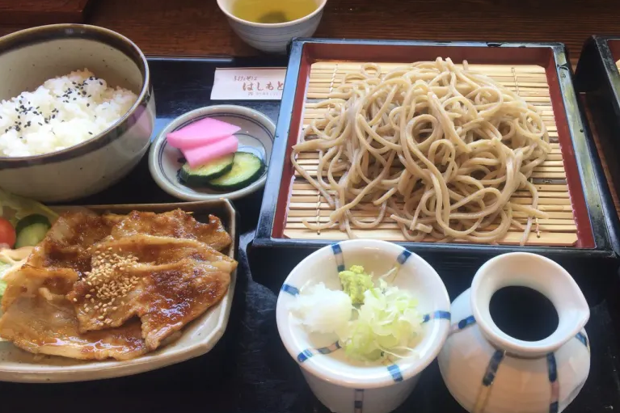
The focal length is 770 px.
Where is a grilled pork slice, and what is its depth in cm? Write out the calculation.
Location: (149, 284)
Opposite edges: (67, 297), (234, 268)
Apparent size = sqrt((234 - 67)**2 + (297 - 268)**2) = 169 px
Actual size ~ 9.7 cm
Distance from the camera = focal length * actual size / apparent size = 770 * 9.7 / 169 = 44.2 cm
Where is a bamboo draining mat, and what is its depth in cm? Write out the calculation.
Location: (390, 229)
Opposite edges: (300, 158), (562, 166)
Apparent size = sqrt((562 - 300)**2 + (166 - 158)**2) = 262 px
Actual size ~ 17.0 cm
Distance from the camera = focal length * actual size / apparent size = 770 * 17.0 / 262 = 50.0 cm
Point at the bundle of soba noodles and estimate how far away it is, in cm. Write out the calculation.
Location: (424, 153)
Opposite edges: (296, 145), (541, 162)
Apparent size = sqrt((541 - 296)**2 + (162 - 145)**2) = 246 px
Actual size ~ 16.0 cm
Distance from the camera = focal length * actual size / apparent size = 770 * 16.0 / 246 = 50.1 cm
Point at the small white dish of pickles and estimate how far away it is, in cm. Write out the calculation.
Location: (213, 153)
Opposite edges: (150, 170), (273, 137)
Apparent size = sqrt((273 - 150)**2 + (170 - 137)**2) = 127 px
Actual size ~ 8.7 cm
Distance from the camera = focal length * actual size / apparent size = 770 * 8.7 / 127 = 52.7 cm
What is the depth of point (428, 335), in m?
0.385
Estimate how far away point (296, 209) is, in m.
0.488
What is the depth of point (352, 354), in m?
0.381
